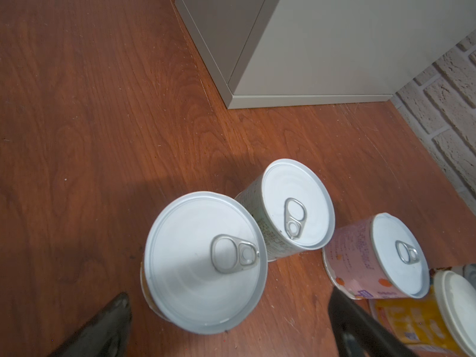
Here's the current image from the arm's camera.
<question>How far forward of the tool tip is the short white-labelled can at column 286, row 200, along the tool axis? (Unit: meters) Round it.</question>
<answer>Roughly 0.08 meters.</answer>
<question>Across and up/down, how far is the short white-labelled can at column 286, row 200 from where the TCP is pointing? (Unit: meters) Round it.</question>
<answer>0.05 meters right and 0.00 meters up in the tool frame.</answer>
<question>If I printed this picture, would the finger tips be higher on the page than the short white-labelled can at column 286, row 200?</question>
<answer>No.</answer>
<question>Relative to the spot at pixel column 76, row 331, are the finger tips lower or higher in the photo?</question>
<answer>In the photo, the finger tips appear higher than the spot at pixel column 76, row 331.</answer>
